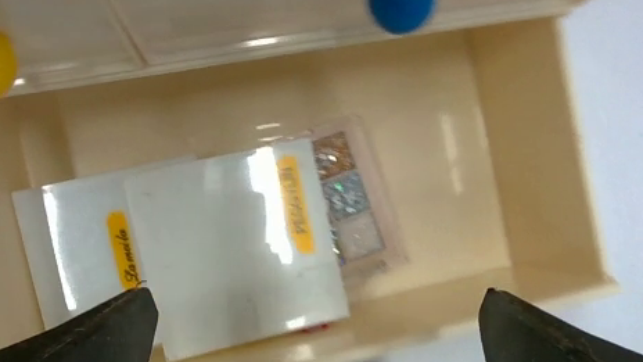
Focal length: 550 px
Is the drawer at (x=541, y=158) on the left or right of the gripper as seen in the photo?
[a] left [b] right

b

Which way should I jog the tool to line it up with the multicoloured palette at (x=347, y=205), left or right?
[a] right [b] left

a

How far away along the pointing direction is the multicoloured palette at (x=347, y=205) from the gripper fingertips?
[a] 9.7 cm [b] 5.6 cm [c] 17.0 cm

a

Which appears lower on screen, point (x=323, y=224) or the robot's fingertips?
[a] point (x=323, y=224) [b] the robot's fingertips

b

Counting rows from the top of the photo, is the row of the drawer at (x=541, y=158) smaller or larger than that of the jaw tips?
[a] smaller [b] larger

a

